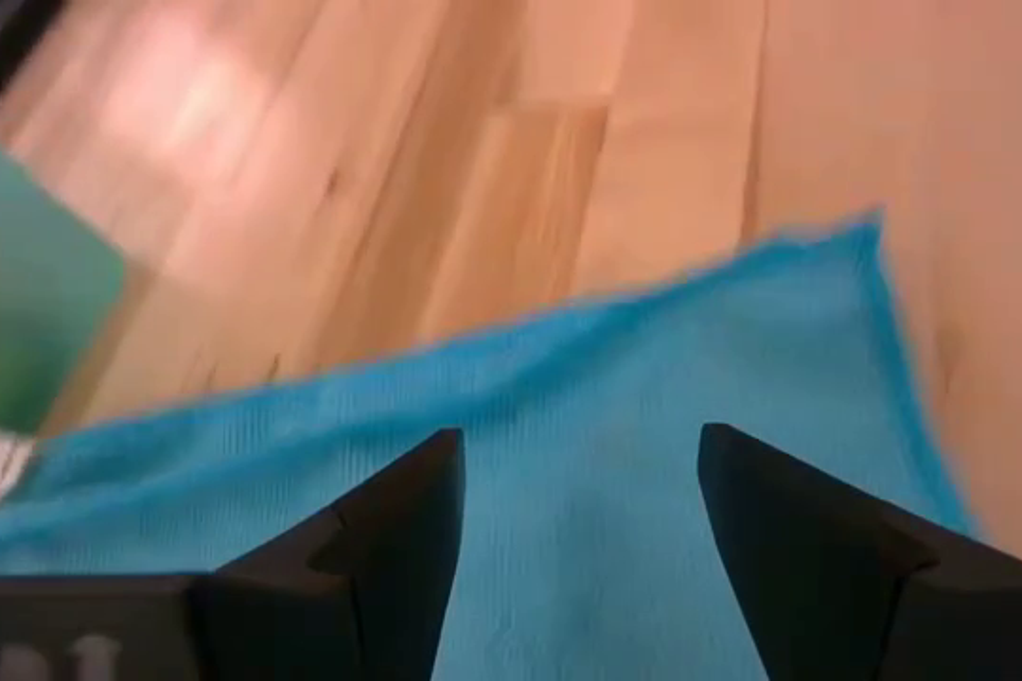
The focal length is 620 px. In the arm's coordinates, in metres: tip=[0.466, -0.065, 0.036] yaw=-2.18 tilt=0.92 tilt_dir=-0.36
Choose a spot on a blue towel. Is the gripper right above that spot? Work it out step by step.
Blue towel: pixel (581, 394)
Spot straight below the gripper: (619, 508)
Gap right in the picture ≈ -0.006 m
Gap up in the picture ≈ 0.028 m
Picture right, in the arm's axes = (cos(yaw), sin(yaw)) = (cos(-2.18), sin(-2.18)) = (-0.572, -0.820)
Picture up, in the arm's axes = (-sin(yaw), cos(yaw)) = (0.820, -0.572)
Move = gap right × picture right + gap up × picture up = -0.006 × (-0.572, -0.820) + 0.028 × (0.820, -0.572) = (0.026, -0.011) m
New position = tip + move = (0.466, -0.065) + (0.026, -0.011) = (0.492, -0.076) m
Length of the move = √(0.026² + (-0.011)²) = 0.028 m
Lined up (within 0.02 m)? 0.028 ≥ 0.02, so no
